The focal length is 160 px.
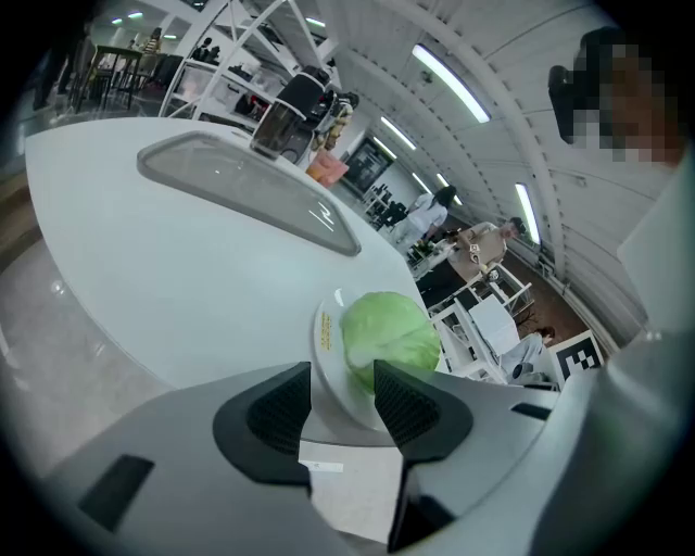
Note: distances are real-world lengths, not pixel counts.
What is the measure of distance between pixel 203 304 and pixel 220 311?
0.012m

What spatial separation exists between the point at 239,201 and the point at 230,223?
47mm

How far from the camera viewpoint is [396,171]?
4.942 metres

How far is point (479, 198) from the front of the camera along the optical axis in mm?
3447

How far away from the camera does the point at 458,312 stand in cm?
111.7

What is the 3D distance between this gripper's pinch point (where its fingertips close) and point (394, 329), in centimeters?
3.2

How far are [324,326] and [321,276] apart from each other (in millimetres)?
71

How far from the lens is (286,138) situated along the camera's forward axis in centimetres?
32.2

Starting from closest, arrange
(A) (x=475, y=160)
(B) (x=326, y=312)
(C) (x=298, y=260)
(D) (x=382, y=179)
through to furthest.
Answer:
1. (B) (x=326, y=312)
2. (C) (x=298, y=260)
3. (A) (x=475, y=160)
4. (D) (x=382, y=179)

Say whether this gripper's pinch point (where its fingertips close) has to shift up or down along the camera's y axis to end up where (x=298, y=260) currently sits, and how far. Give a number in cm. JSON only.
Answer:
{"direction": "up", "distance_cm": 7.4}

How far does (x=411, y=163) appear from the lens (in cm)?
475.6

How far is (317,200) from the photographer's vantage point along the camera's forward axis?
1.179 ft

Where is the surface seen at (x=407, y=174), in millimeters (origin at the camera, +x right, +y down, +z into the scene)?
(2105, -3570, 4862)

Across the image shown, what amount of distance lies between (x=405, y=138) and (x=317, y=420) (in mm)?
5291

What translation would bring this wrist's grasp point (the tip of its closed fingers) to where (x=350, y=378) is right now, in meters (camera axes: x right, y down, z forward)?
(-0.005, 0.026, 0.009)

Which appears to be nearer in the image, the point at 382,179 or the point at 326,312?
the point at 326,312

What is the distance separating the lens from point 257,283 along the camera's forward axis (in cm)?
12.5

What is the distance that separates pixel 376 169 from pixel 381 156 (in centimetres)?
50.9

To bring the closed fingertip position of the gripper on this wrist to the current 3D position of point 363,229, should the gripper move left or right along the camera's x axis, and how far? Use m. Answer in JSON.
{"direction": "right", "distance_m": 0.045}

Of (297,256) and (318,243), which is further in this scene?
(318,243)

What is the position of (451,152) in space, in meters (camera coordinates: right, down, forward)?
(2.504, -3.012, 2.940)

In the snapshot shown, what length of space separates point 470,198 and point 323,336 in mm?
5798

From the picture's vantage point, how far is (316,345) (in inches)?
4.76

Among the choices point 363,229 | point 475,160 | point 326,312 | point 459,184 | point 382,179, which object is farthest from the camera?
point 382,179

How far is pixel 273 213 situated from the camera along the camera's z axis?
200 millimetres

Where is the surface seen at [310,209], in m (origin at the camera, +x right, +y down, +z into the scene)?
(-0.068, -0.133, 0.295)

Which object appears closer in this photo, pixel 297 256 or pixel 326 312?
pixel 326 312
